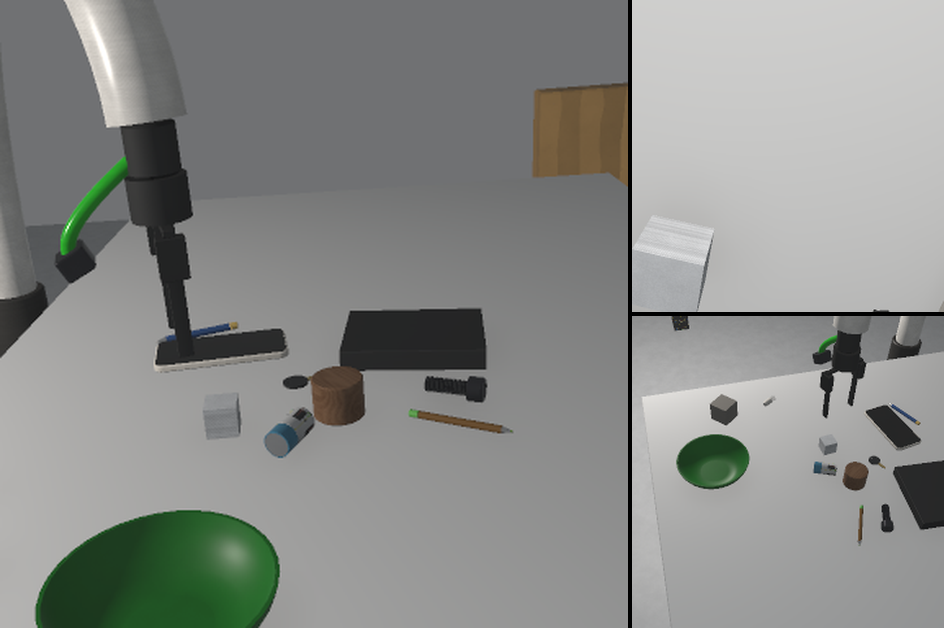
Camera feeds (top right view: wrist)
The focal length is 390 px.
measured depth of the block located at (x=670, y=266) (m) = 0.151
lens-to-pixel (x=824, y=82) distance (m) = 0.160
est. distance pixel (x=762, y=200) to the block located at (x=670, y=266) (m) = 0.051
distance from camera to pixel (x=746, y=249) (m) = 0.185
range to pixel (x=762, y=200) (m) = 0.177
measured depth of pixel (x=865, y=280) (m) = 0.193
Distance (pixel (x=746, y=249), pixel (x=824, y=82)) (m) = 0.088
